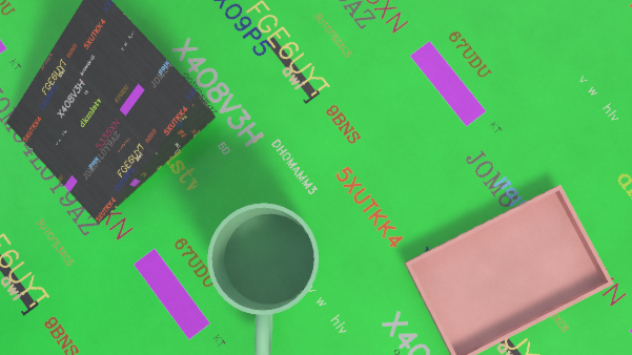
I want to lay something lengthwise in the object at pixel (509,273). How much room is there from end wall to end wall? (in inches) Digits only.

5.0

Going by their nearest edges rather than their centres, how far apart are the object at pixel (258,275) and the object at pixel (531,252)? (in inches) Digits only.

2.6

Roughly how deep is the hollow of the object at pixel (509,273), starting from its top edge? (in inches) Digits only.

0.5

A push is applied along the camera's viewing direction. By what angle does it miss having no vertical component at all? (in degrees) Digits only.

84

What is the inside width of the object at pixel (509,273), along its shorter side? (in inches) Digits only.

3.1

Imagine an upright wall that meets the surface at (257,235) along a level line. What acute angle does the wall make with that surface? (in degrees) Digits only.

90

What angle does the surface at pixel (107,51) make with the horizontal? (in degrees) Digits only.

35

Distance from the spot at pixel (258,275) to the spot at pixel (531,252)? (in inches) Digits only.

8.3

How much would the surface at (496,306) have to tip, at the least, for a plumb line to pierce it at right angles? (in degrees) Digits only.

0

